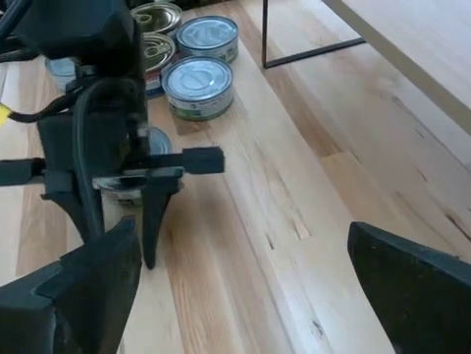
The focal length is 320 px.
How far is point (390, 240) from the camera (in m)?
0.09
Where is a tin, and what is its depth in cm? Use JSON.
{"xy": [209, 33], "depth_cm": 43.7}
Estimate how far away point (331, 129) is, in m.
0.36
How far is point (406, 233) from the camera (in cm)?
27.9
